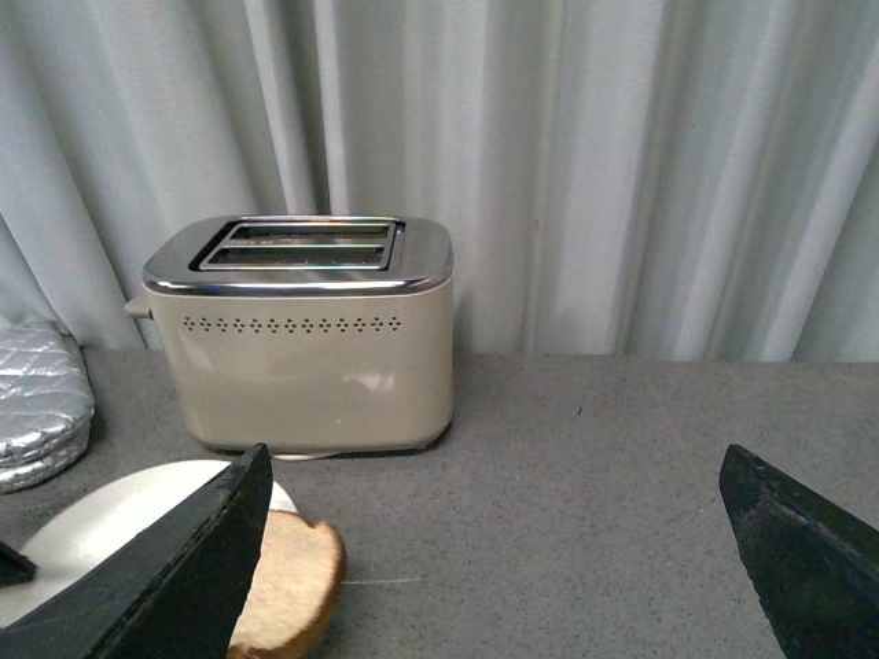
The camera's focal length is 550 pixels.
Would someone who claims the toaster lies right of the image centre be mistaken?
Yes.
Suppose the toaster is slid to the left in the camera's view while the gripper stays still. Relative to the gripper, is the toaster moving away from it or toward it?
Away from it.
